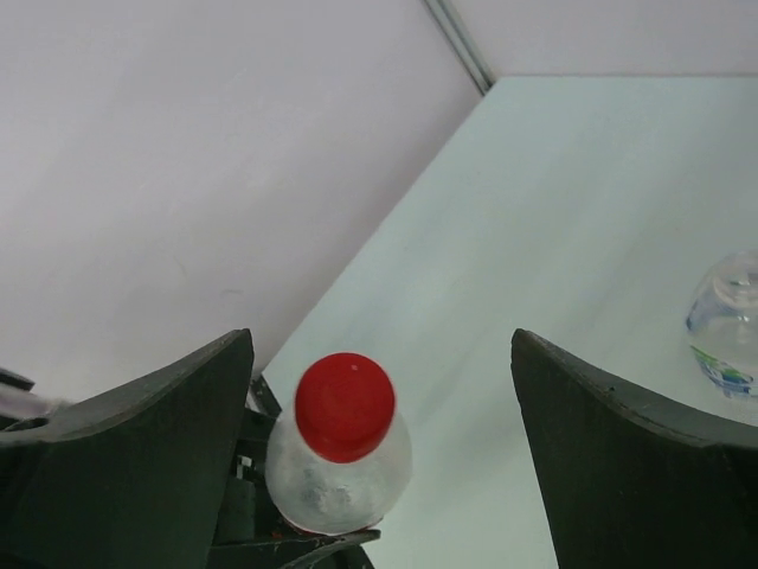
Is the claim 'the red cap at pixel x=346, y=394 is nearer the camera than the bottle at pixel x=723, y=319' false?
no
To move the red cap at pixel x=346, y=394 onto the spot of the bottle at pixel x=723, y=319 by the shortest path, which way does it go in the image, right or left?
right
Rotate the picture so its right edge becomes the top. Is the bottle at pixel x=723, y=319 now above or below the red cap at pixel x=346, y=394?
above
